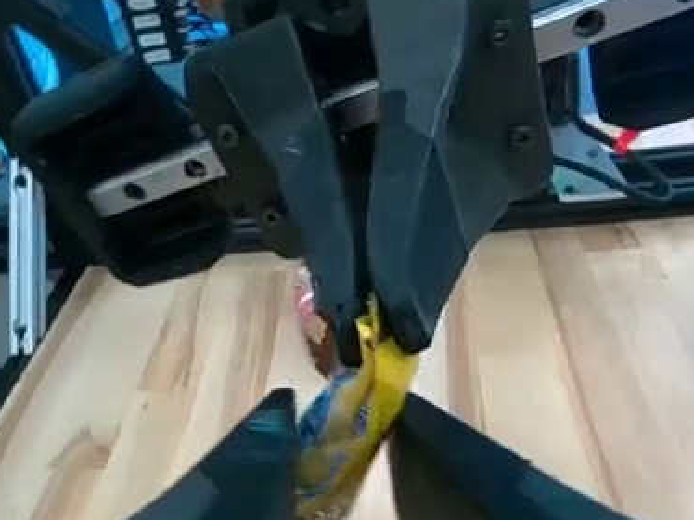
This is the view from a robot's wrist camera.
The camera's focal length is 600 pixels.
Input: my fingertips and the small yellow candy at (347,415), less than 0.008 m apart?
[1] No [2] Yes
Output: [1] No
